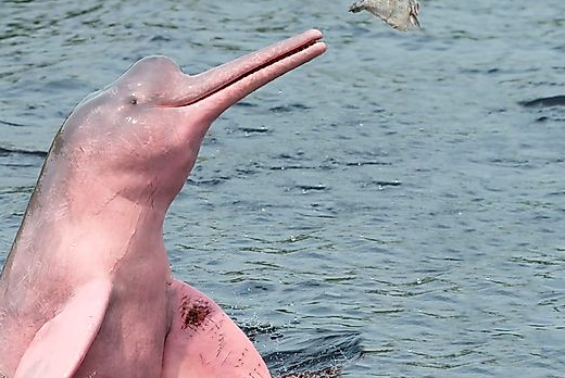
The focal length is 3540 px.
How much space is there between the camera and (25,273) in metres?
19.0

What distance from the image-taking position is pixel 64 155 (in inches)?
758

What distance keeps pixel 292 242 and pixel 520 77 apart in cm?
1106

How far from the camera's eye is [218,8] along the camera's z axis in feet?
140

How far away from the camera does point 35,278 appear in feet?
62.1

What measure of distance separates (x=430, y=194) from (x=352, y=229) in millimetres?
1989

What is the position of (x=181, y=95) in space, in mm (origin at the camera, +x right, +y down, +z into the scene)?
(-534, -499, 18805)

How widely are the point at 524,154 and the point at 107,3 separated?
12.5 metres

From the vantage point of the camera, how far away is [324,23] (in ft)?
136

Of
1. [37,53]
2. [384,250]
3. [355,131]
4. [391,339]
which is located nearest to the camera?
[391,339]

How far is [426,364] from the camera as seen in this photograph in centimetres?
2058

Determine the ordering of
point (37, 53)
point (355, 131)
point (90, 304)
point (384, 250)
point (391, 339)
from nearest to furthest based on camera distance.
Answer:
point (90, 304)
point (391, 339)
point (384, 250)
point (355, 131)
point (37, 53)

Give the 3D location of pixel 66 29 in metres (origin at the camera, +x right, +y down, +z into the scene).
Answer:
(-2.48, -1.83, 40.62)

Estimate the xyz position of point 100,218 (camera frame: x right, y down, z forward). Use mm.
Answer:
(-964, 158, 18753)

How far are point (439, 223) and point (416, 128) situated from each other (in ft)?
18.6

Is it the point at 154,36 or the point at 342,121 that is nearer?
the point at 342,121

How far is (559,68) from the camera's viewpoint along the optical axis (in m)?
37.6

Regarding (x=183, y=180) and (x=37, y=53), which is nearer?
(x=183, y=180)

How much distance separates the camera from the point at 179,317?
1967 centimetres

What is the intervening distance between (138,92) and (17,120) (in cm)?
1459

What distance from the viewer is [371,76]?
36986 mm

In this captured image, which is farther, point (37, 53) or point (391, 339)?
point (37, 53)

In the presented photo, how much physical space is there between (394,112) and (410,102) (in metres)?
0.87
